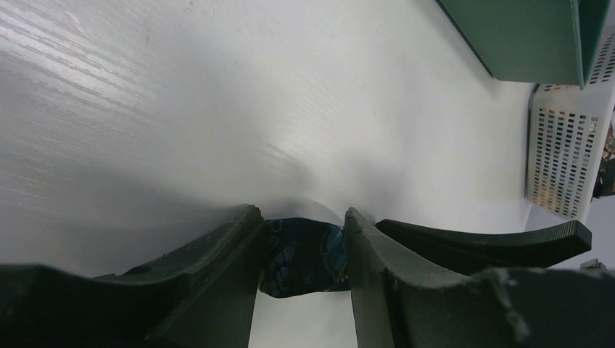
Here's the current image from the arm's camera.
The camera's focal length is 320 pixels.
Hey, which is nearer the camera, pixel (98, 194) or pixel (237, 150)? Tell me briefly.
Pixel (98, 194) is in front.
Can you tell how far the tray at (522, 37) is from the camera? Tell me briefly.
I'd say 0.248 m.
Seen from the camera, which is farther off, pixel (566, 233) or pixel (108, 201)? Tell me briefly.
Looks like pixel (566, 233).
